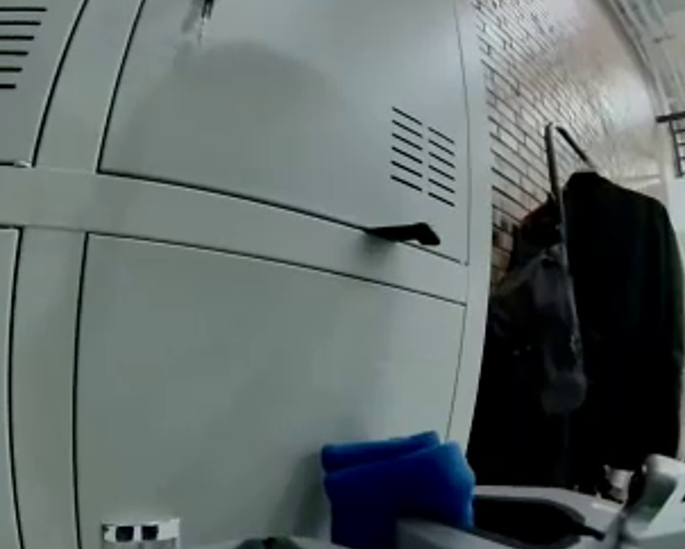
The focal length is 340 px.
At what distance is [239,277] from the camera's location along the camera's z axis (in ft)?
0.581

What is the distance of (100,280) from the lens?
138 millimetres

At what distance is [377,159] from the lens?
243mm

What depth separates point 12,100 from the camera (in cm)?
12.4

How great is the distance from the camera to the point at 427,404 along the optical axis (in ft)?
0.802

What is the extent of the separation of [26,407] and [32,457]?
0.026 m

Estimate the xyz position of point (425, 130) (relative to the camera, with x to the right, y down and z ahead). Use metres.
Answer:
(0.065, -0.113, 0.276)

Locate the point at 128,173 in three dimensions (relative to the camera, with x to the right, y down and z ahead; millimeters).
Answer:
(-101, -56, 153)

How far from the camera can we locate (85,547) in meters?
0.105

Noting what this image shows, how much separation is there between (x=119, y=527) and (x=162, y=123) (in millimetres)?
216

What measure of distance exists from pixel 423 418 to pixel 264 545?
18.6 cm

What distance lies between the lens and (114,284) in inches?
5.57

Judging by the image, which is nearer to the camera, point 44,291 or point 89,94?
point 44,291

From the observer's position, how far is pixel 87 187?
0.141 meters

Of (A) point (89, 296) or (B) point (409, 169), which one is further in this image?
(B) point (409, 169)

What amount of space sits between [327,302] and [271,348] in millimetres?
45

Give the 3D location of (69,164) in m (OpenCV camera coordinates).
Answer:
(-0.125, -0.062, 0.137)

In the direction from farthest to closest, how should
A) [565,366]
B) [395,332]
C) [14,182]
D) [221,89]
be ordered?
[565,366], [395,332], [221,89], [14,182]

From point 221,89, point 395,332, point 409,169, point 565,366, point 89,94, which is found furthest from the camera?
point 565,366

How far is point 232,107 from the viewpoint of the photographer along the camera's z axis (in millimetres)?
189

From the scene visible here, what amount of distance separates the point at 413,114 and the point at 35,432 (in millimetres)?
319

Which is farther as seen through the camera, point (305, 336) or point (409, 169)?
point (409, 169)

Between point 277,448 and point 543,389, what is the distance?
2.053ft
